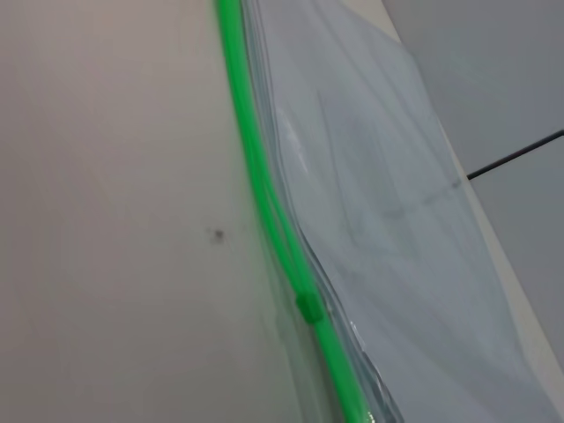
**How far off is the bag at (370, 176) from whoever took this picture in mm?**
~324 millimeters

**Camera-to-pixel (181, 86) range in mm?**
~234 millimeters

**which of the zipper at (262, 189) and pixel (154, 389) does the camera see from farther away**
The zipper at (262, 189)

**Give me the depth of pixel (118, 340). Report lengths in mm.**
~166 millimeters

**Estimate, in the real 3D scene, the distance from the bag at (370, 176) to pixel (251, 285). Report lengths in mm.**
~136 millimeters

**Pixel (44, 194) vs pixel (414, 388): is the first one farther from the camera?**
No

